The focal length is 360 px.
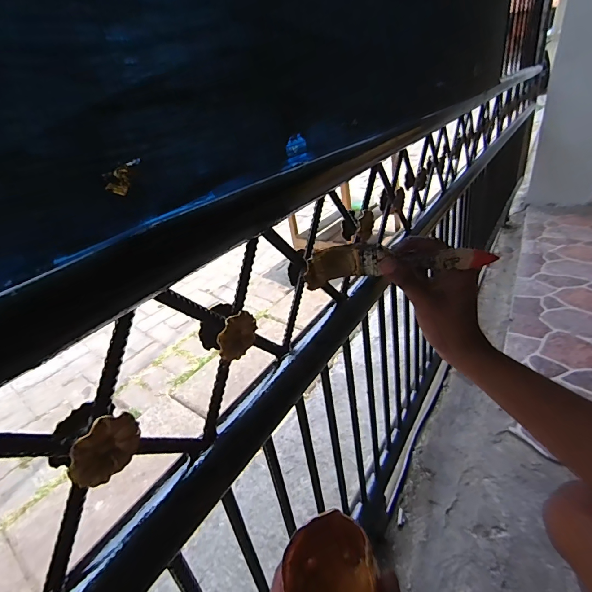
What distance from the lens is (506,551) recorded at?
2.335ft

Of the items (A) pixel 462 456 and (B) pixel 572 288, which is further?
(B) pixel 572 288

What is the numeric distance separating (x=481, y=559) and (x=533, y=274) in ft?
3.854

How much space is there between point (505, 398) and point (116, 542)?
1.152 feet

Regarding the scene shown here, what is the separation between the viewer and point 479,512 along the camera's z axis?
30.68 inches

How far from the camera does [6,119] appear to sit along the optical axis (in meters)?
0.137

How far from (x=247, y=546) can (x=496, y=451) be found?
0.715m

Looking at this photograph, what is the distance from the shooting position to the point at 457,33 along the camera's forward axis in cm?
64.2

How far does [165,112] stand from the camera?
189mm

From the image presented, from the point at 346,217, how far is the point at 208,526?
920 millimetres

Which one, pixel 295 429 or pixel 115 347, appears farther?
pixel 295 429

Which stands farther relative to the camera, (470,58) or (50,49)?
(470,58)

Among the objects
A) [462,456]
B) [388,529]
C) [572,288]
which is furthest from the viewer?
[572,288]

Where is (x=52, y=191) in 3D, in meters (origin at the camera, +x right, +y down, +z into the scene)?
(-0.106, -0.046, 0.156)

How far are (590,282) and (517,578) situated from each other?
115.0 cm

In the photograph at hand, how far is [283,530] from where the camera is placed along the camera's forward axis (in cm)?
92.0

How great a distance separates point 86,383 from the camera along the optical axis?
1556 mm

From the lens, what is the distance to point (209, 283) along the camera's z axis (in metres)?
2.084

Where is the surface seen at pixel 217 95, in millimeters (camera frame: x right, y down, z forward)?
(-48, -124, 212)

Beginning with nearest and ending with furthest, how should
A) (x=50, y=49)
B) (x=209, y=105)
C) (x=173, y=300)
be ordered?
1. (x=50, y=49)
2. (x=209, y=105)
3. (x=173, y=300)

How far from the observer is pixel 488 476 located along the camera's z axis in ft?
2.719

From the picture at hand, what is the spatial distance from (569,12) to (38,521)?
3159mm

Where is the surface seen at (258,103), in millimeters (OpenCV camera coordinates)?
(-26, -136, 242)
